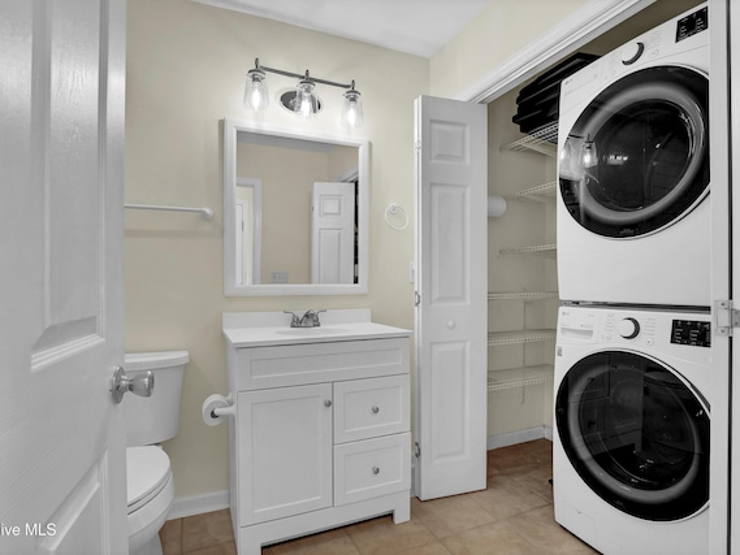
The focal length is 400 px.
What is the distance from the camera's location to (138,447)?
5.04 ft

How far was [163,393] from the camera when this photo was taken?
1781mm

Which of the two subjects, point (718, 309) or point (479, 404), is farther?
point (479, 404)

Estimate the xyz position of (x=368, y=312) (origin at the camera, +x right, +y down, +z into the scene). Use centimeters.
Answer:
(-1, 21, 238)

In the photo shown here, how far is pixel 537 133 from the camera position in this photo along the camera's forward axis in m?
2.51

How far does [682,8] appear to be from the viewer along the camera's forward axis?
2095 mm

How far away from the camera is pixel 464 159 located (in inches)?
86.0

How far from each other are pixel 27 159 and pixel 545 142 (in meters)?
2.73

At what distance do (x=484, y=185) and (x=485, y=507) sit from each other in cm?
166

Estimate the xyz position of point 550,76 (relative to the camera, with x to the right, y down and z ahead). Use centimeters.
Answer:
(100, -112, 228)

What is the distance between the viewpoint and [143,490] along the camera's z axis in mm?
1230

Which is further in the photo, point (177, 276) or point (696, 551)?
point (177, 276)

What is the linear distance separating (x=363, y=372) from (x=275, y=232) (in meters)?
0.90

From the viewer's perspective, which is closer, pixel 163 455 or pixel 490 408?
pixel 163 455

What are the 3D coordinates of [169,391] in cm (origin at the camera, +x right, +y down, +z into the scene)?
(-92, 52, 181)

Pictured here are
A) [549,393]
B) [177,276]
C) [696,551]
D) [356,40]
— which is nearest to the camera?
[696,551]

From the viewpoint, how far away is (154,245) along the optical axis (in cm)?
191

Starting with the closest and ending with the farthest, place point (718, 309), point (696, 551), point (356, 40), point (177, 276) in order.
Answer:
point (718, 309) < point (696, 551) < point (177, 276) < point (356, 40)

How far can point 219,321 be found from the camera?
2.04 m

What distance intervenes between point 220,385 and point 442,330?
119cm

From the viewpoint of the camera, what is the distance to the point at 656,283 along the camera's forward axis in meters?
1.46

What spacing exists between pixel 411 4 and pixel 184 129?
4.35ft

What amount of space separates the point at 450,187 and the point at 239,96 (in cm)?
121
